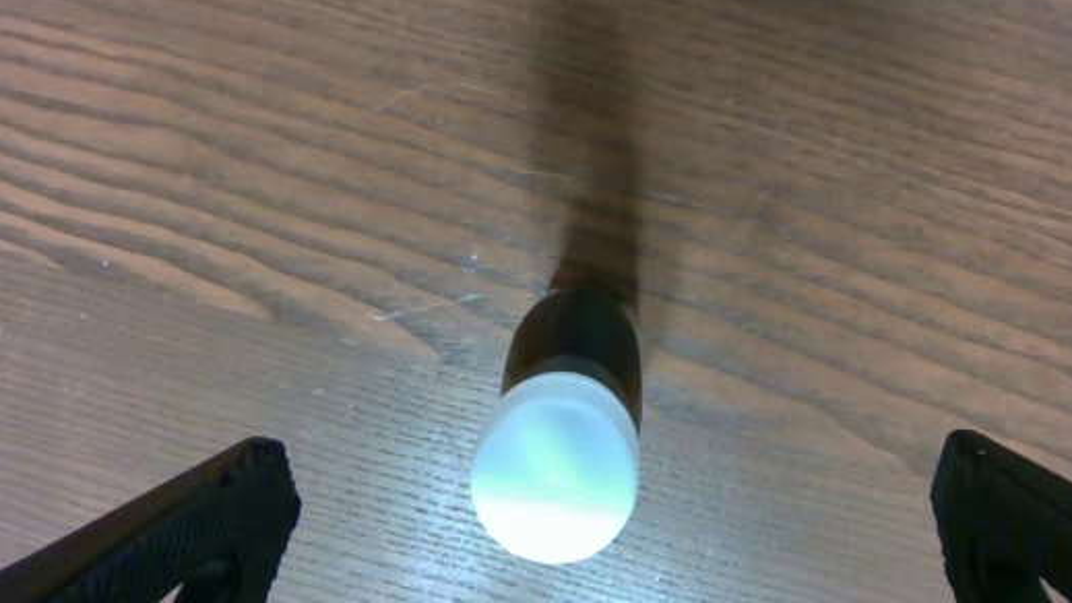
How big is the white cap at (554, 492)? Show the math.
True size ~ 3.2 cm
Opposite edges: (554, 372), (554, 562)
Size in pixels = 562 - 372 = 190 px
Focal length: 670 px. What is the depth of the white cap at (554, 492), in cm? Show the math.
Distance from the camera = focal length * true size / size in pixels = 670 * 3.2 / 190 = 11.3 cm
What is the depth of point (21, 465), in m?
0.232
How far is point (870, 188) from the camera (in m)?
0.223
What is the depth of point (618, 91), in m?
0.225
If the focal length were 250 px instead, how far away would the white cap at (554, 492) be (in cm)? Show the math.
Distance from the camera = focal length * true size / size in pixels = 250 * 3.2 / 190 = 4.2 cm
